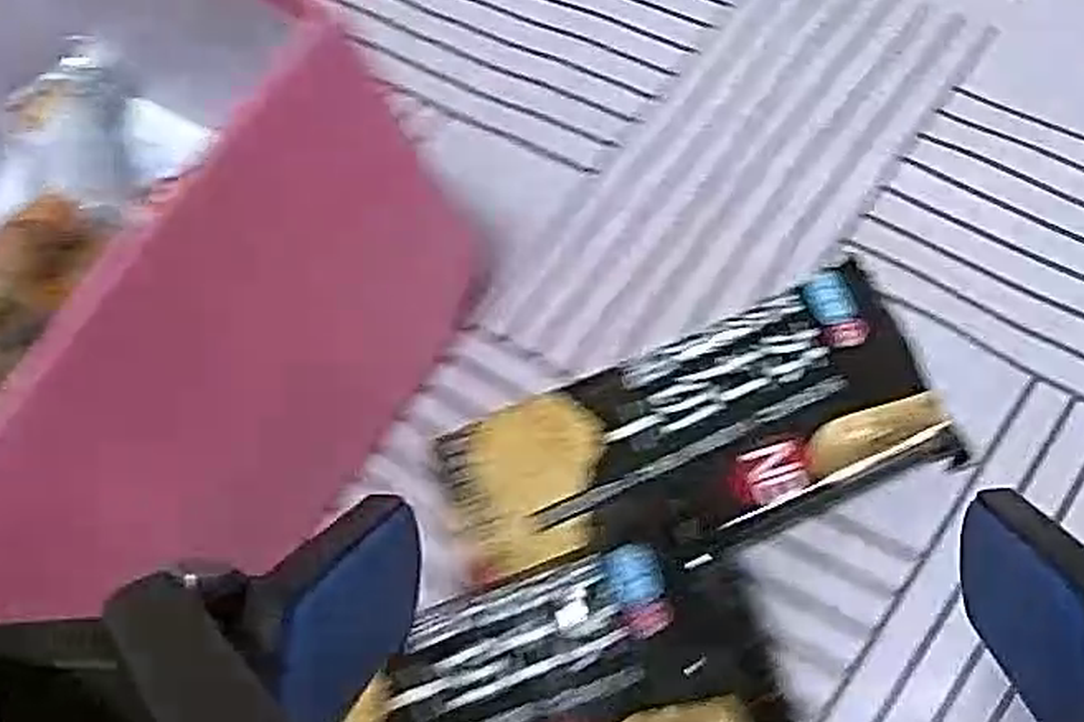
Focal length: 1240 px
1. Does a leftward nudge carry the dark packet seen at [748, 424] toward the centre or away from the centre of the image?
toward the centre
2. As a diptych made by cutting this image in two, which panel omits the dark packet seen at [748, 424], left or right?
left
